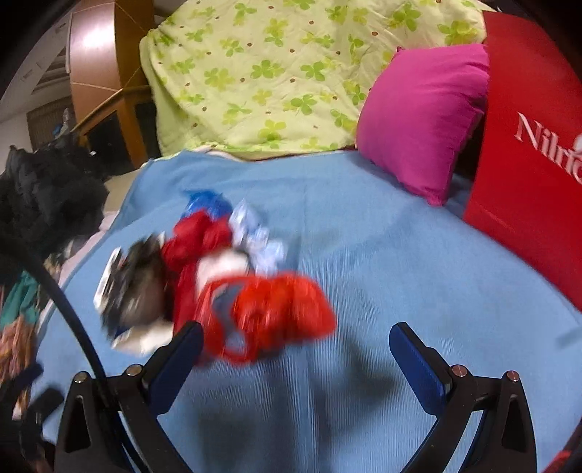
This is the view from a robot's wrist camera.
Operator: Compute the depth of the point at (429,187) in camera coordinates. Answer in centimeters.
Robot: 31.0
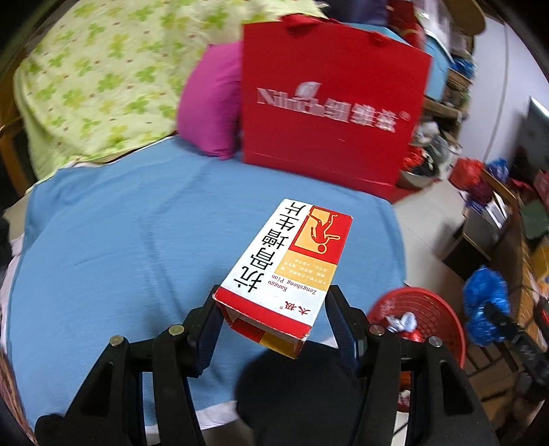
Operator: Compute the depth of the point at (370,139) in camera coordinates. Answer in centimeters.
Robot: 32.0
